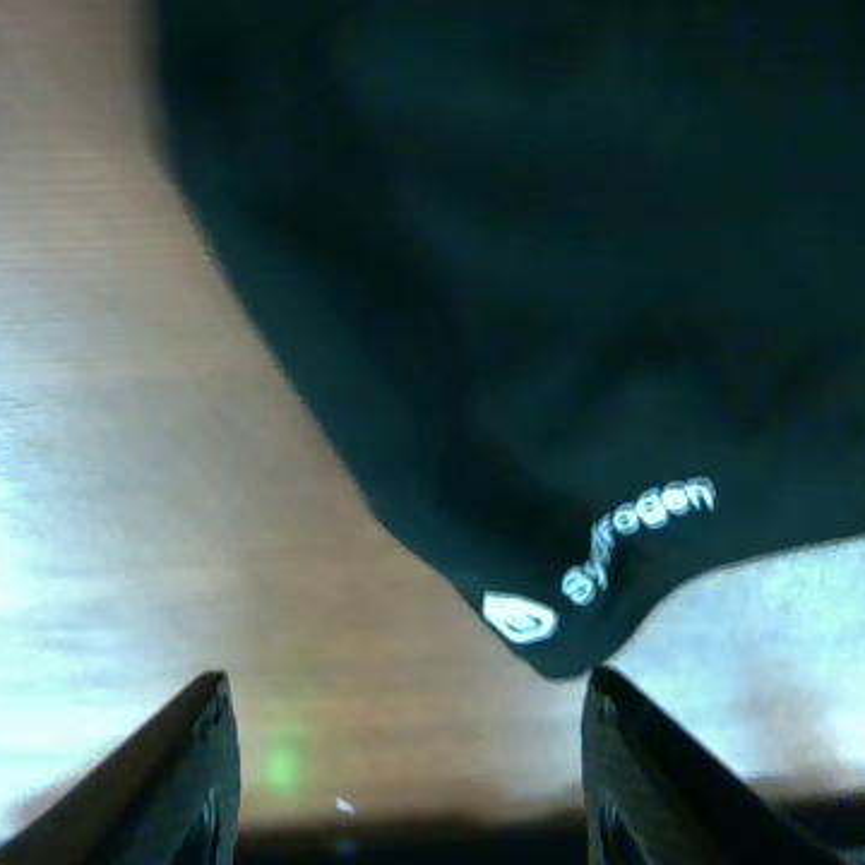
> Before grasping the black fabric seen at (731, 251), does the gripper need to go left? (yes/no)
No
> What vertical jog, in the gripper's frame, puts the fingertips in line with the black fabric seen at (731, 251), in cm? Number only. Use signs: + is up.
2.9
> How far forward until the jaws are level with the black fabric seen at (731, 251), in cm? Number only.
12.0
